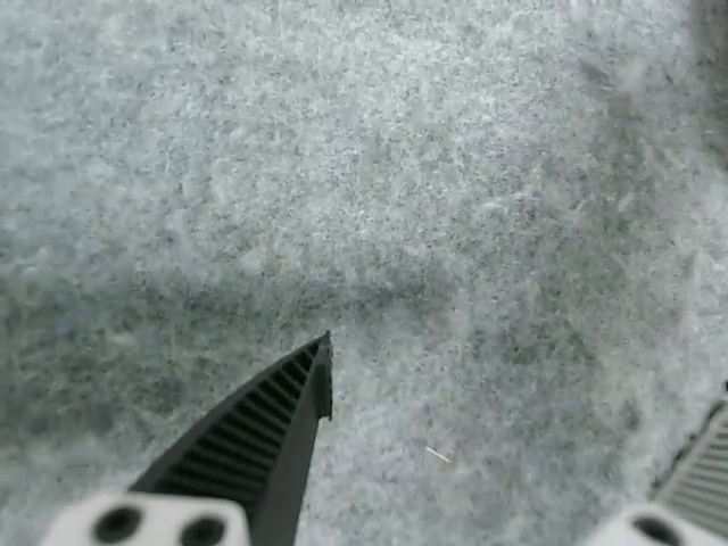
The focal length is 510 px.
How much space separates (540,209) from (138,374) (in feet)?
0.468

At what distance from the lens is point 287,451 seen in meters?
0.097

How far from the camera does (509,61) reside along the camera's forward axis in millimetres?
200

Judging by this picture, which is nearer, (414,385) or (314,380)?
(314,380)

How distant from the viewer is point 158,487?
80 mm

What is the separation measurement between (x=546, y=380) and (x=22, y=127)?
0.176 metres

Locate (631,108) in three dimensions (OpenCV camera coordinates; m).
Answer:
(0.110, -0.067, 0.212)

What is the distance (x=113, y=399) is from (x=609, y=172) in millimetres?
188

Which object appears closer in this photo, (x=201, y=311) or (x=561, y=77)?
(x=201, y=311)

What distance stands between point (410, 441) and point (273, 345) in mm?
50

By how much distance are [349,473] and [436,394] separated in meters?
0.035

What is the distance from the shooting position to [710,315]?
197mm

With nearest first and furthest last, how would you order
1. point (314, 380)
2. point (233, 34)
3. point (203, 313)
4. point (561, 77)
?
point (314, 380)
point (203, 313)
point (233, 34)
point (561, 77)

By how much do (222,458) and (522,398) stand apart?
0.356 ft

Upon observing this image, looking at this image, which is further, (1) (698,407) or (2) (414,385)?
(1) (698,407)

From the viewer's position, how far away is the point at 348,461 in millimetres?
147

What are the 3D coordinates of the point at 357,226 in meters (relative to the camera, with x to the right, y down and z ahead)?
(-0.002, -0.014, 0.165)

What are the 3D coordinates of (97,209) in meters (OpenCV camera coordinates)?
(-0.075, -0.017, 0.144)

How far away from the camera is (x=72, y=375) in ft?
0.435

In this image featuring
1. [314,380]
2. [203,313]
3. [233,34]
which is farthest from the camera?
[233,34]

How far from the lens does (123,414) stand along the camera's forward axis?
0.134m

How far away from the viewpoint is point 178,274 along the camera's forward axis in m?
0.146

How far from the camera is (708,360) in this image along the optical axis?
19.1 cm
